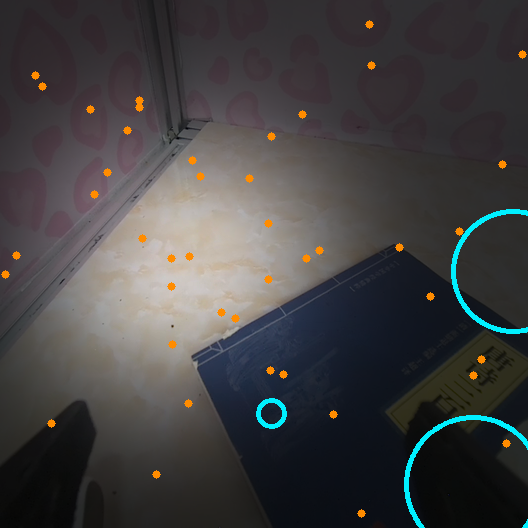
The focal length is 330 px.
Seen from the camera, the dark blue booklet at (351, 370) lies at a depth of 19.9 centimetres.
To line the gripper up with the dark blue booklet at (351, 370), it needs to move 6.3 centimetres to the right.
